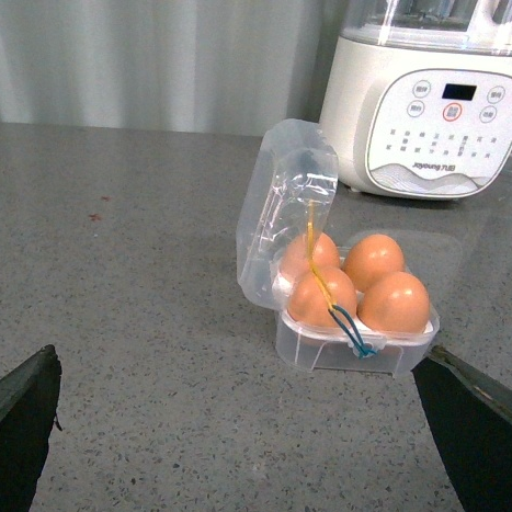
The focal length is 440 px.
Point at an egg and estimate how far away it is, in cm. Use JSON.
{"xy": [395, 306], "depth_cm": 25.1}
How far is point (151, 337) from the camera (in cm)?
29.5
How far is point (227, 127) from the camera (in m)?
0.736
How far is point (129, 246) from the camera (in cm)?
39.8
